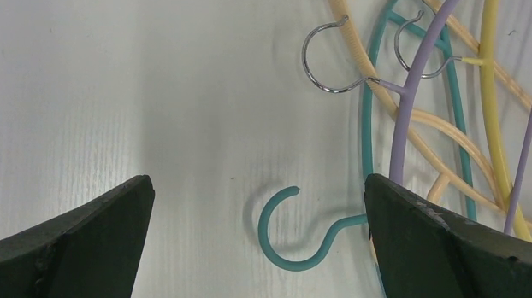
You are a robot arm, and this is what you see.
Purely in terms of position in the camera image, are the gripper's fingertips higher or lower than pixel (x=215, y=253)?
higher

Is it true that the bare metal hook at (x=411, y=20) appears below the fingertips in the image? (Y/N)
N

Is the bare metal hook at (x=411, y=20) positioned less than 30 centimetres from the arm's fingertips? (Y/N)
Y

